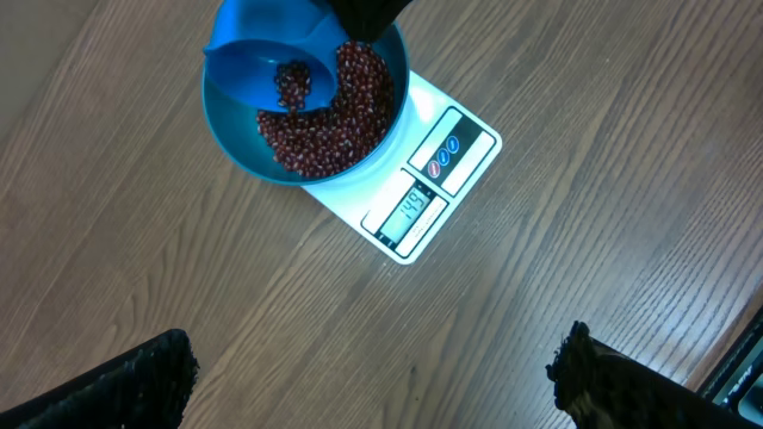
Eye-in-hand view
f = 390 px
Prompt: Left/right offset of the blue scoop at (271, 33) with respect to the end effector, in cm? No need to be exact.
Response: I'd say 7 cm to the left.

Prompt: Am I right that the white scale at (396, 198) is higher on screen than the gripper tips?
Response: Yes.

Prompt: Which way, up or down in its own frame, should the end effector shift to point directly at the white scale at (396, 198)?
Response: It's down in the gripper's frame.

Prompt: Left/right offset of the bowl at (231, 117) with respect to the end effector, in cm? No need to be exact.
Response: I'd say 13 cm to the left.

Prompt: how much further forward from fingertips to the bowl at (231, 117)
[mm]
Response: 264 mm in the pointing direction.

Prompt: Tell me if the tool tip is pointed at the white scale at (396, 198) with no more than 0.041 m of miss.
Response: no

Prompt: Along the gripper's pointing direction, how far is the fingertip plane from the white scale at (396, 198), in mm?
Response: Approx. 263 mm.

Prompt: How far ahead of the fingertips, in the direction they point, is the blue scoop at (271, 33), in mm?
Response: About 179 mm.

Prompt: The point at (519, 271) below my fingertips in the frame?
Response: No.

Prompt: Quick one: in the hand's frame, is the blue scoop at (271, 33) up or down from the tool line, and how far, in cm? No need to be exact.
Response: The gripper should go 7 cm up.

